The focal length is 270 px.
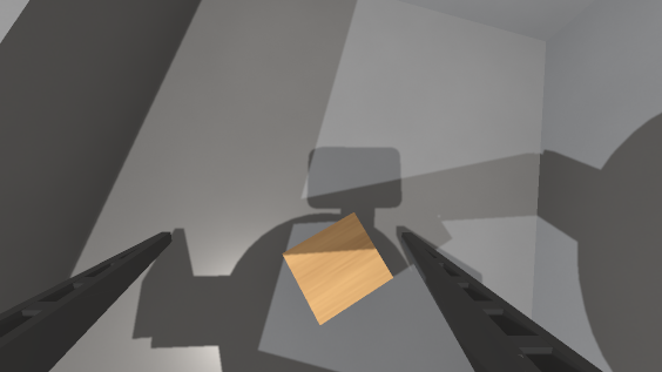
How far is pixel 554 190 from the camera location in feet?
0.441

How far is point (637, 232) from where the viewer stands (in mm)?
98

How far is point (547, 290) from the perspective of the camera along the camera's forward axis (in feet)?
0.408

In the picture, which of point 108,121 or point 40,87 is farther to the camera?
point 108,121

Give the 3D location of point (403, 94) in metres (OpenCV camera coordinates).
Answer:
(0.038, -0.049, 0.148)

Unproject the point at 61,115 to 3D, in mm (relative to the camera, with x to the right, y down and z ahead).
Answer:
(-92, -24, 88)

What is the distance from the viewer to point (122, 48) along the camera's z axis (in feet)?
0.345

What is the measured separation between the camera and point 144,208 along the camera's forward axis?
0.118m

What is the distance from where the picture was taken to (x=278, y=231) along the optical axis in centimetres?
12.3

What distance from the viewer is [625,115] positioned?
0.112 m

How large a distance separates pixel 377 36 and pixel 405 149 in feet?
0.223

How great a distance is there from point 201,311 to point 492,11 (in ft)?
0.698

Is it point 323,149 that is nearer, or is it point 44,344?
point 44,344

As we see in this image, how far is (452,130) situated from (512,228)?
0.182ft

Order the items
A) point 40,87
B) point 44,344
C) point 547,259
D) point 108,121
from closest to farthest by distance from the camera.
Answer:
point 44,344 < point 40,87 < point 108,121 < point 547,259

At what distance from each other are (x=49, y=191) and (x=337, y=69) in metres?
0.133

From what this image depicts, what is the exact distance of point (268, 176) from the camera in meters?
0.128

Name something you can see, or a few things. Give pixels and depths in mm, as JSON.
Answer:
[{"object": "bin", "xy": [316, 132], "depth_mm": 137}, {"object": "block", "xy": [337, 268], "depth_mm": 103}]
